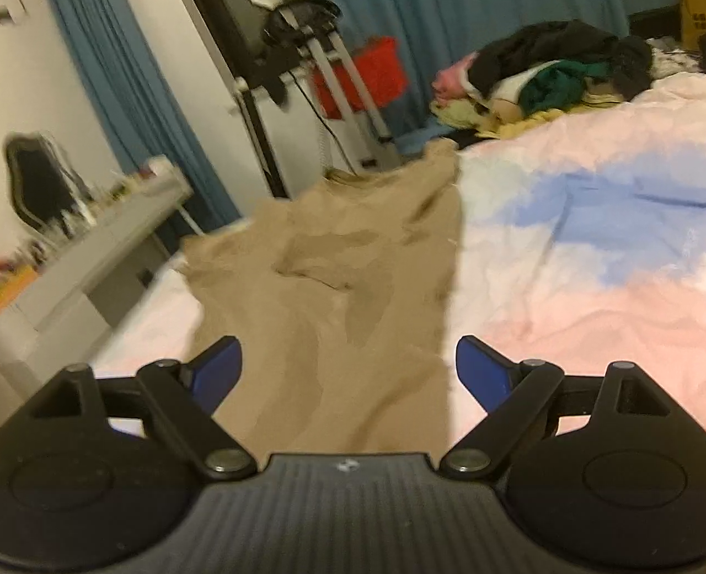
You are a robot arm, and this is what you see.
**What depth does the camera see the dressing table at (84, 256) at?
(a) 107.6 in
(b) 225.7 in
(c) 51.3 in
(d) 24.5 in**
(c) 51.3 in

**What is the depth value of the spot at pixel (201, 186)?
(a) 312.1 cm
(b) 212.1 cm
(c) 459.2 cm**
(b) 212.1 cm

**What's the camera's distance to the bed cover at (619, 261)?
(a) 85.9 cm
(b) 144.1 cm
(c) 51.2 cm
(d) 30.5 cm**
(d) 30.5 cm

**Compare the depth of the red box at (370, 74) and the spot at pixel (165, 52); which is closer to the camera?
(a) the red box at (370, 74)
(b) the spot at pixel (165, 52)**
(a) the red box at (370, 74)

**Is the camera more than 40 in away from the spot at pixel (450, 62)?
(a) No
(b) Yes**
(b) Yes

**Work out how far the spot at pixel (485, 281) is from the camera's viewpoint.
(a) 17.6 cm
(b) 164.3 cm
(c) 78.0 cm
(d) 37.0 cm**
(d) 37.0 cm

